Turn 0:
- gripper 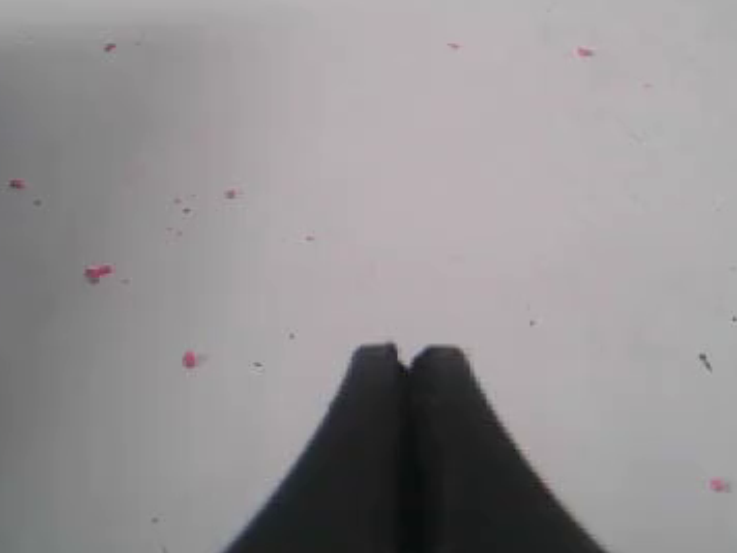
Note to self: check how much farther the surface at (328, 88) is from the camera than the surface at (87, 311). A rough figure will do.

about 9 centimeters

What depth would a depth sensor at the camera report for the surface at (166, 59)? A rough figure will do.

about 50 centimeters

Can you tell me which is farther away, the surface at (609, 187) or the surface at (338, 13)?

the surface at (338, 13)

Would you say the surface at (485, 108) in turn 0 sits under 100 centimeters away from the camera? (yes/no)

yes

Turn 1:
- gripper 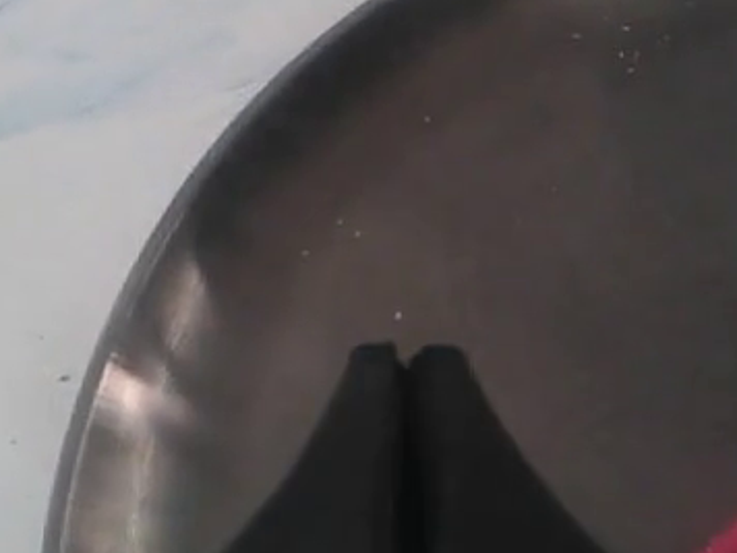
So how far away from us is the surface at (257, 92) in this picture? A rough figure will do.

about 23 centimeters

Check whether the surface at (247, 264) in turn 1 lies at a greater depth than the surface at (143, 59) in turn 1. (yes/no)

no

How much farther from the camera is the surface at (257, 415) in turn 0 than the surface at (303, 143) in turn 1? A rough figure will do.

13 centimeters

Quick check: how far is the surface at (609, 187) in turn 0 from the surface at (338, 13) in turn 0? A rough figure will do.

about 20 centimeters

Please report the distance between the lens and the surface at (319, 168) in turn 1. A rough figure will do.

about 20 centimeters

